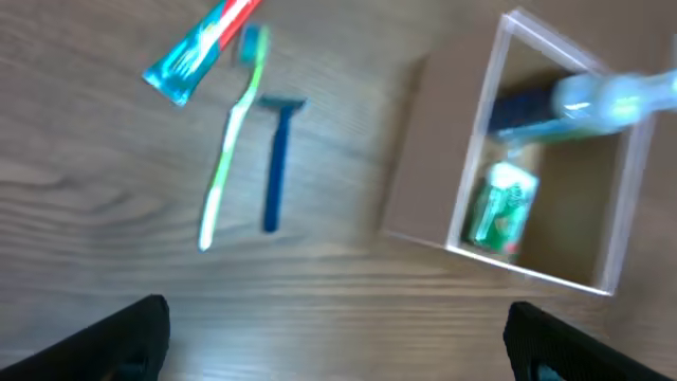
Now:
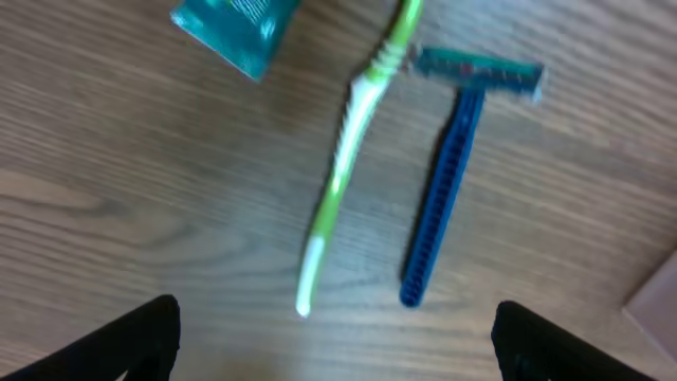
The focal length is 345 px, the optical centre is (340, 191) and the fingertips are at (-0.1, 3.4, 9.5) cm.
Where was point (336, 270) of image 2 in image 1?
[224, 218]
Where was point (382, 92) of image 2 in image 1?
[245, 115]
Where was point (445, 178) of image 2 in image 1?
[280, 157]
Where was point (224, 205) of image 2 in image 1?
[152, 180]
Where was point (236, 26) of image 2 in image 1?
[175, 79]
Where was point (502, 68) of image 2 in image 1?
[294, 100]
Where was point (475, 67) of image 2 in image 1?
[284, 100]
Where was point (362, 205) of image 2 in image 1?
[237, 175]
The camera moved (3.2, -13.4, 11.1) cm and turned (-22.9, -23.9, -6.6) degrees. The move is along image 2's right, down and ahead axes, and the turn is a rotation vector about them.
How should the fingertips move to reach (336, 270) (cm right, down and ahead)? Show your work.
Match in image 1: (224, 218)
Lens distortion: small
With the camera's turn undone = (224, 218) rotated by (22.9, 23.9, 6.6) degrees = (377, 71)
Parallax in y = 71 − 270 = -199 px
Pixels from centre = 71 − 191 = -120 px
Depth = (focal length × move down − pixels from centre × move ahead) ÷ parallax = (345 × (-13.4) − (-120) × 11.1) ÷ (-199) = (-4623 − (-1332)) ÷ (-199) = -3291 ÷ (-199) = 16.5 cm
Right of the camera = (x − centre x) × depth ÷ focal length = (336 − 340) × 16.5 ÷ 345 = -0.2 cm
Down from the camera = (y − centre y) × depth ÷ focal length = (270 − 191) × 16.5 ÷ 345 = 3.8 cm
Offset = (right, down, depth) − fingertips = (-0.2, 3.8, 16.5) − (-0.1, 3.4, 9.5) = (-0.1, 0.4, 7.0) cm
If I closed now, would that point be between the fingertips? no
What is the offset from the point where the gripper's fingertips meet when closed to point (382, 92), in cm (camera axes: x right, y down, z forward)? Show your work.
Match in image 1: (245, 115)
Lens distortion: small
With the camera's turn undone = (245, 115) rotated by (22.9, 23.9, 6.6) degrees = (409, -55)
Parallax in y = -55 − 92 = -147 px
Pixels from centre = -55 − 191 = -246 px
Depth = (focal length × move down − pixels from centre × move ahead) ÷ parallax = (345 × (-13.4) − (-246) × 11.1) ÷ (-147) = (-4623 − (-2730.6)) ÷ (-147) = -1892.4 ÷ (-147) = 12.9 cm
Right of the camera = (x − centre x) × depth ÷ focal length = (382 − 340) × 12.9 ÷ 345 = 1.6 cm
Down from the camera = (y − centre y) × depth ÷ focal length = (92 − 191) × 12.9 ÷ 345 = -3.7 cm
Offset = (right, down, depth) − fingertips = (1.6, -3.7, 12.9) − (-0.1, 3.4, 9.5) = (1.7, -7.1, 3.4) cm
If I closed now, would that point be between the fingertips? no
